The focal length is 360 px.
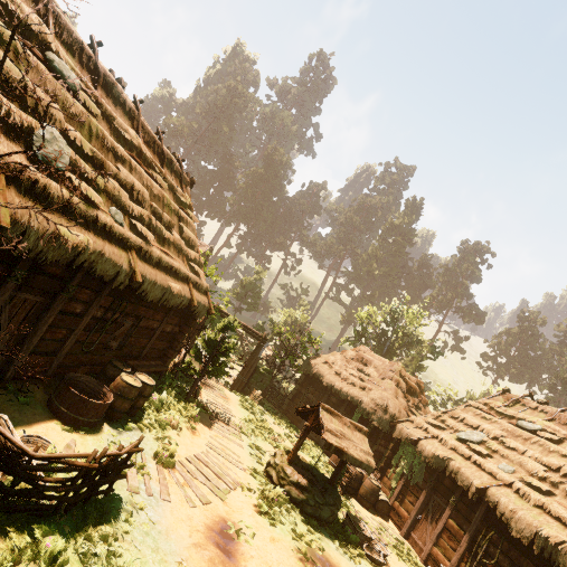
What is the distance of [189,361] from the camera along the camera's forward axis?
13.2 m

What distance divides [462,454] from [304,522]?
7987 mm

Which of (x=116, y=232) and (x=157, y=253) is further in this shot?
(x=157, y=253)

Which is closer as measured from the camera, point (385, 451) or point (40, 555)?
point (40, 555)

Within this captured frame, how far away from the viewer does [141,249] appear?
9.80 meters

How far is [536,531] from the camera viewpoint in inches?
434

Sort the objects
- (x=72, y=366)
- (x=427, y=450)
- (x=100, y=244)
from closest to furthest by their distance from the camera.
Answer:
(x=100, y=244), (x=72, y=366), (x=427, y=450)

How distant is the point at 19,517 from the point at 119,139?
30.3ft

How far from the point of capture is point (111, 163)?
8.91 m

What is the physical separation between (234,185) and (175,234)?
52.9 metres

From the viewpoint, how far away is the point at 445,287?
65.0 m

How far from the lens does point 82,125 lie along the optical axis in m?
7.99

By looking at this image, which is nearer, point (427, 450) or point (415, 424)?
point (427, 450)

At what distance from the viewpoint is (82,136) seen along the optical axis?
306 inches

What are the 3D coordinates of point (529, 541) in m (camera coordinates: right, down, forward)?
(6.79, 7.16, 10.62)

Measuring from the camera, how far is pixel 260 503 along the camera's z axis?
9.68 m

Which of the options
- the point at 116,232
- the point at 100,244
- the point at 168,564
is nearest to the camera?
the point at 168,564

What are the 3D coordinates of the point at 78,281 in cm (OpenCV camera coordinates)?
(-469, -6, 786)

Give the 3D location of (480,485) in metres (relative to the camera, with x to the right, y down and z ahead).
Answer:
(6.49, 6.71, 12.56)

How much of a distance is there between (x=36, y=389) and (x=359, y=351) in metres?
18.8

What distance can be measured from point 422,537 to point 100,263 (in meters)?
15.2

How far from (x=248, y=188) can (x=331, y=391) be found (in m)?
44.5

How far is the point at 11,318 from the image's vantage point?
6.98 m
